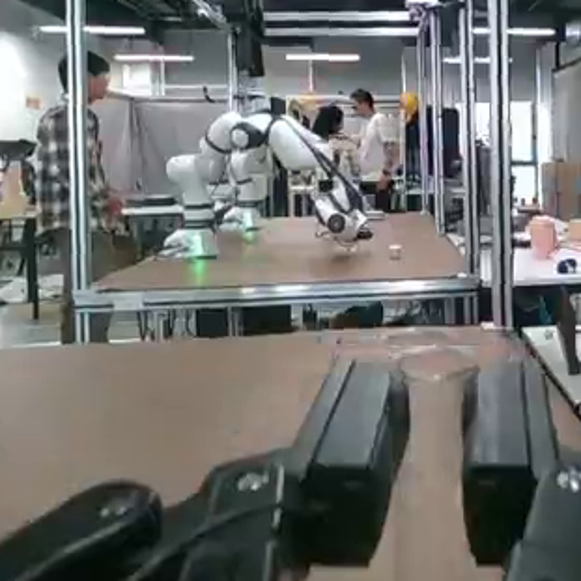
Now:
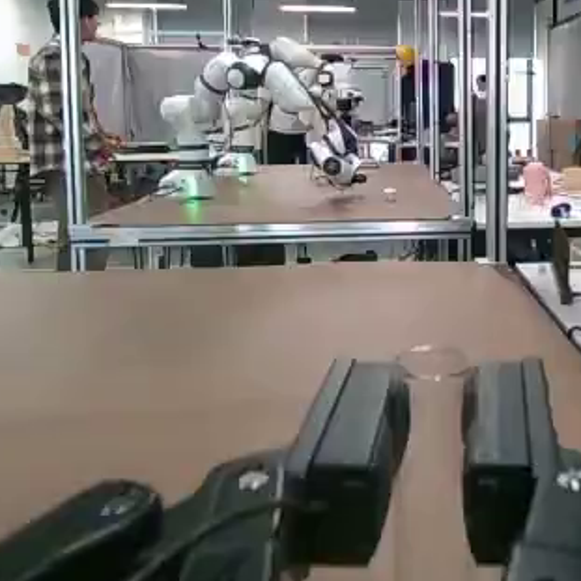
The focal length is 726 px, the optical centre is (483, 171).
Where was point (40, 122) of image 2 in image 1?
[47, 180]
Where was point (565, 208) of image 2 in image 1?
[571, 263]
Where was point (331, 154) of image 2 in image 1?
[336, 210]
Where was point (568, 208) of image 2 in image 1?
[575, 263]
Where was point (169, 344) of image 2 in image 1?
[171, 428]
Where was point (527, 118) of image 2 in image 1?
[532, 162]
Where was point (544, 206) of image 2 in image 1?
[550, 261]
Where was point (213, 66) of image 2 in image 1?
[218, 126]
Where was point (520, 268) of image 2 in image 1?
[526, 332]
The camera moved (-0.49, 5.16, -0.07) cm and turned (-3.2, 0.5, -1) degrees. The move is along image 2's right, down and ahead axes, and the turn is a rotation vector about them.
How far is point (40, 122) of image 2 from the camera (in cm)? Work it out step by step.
In image 1: (47, 180)
Lens distortion: too large to triangulate
Estimated depth ≈ 403.6 cm
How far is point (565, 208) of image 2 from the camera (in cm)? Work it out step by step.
In image 1: (571, 263)
Lens distortion: small
Without the rotation = (571, 263) rotated by (3.2, -0.5, 1) degrees = (563, 223)
Parallax in y = 223 - 208 = 15 px
Pixels from centre = 223 - 171 = 52 px
Depth = (focal length · move down - pixels from centre · move ahead) / parallax = (726 · 5.16 - 52 · (-0.07)) / 15 = (3746.16 - (-3.64)) / 15 = 3749.8 / 15 = 250.0 cm
